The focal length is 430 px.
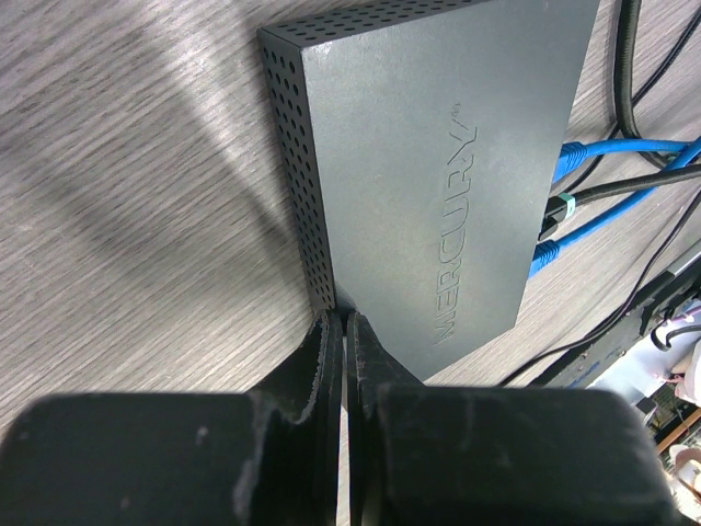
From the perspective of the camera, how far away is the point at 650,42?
0.194m

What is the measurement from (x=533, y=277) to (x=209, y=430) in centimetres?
26.9

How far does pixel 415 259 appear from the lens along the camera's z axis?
0.149 meters

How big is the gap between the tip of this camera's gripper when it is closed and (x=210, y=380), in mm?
61

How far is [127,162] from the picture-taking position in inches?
4.20

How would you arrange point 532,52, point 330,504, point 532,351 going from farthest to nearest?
point 532,351 > point 532,52 > point 330,504

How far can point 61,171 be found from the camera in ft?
0.328

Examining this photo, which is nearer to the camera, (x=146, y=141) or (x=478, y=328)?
(x=146, y=141)

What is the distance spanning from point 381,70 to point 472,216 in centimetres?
6.9

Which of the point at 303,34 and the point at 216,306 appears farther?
the point at 216,306

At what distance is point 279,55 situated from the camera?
0.098 m

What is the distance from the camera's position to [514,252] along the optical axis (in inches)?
7.13

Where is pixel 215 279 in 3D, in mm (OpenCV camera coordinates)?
(-45, 5, 141)

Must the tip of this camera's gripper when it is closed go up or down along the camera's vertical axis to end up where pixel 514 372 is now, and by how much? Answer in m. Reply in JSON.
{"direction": "down", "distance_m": 0.070}

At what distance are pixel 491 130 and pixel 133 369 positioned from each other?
140 millimetres

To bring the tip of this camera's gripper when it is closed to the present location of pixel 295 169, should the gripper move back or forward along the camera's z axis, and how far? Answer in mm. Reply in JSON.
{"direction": "back", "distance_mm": 27}

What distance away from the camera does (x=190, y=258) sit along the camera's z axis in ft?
0.432

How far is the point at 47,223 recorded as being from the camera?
0.105m

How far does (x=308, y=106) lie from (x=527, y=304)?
0.239 meters

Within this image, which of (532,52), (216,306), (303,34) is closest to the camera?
(303,34)

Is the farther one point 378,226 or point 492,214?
point 492,214

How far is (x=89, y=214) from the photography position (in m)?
0.109

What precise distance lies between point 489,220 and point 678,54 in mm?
148

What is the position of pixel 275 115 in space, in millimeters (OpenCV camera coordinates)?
(-21, -41, 118)

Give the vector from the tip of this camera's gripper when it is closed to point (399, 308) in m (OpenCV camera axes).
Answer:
(0.021, -0.002, 0.011)

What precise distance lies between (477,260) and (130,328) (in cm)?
12.6

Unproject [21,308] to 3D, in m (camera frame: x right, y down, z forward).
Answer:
(-0.088, 0.011, 0.113)
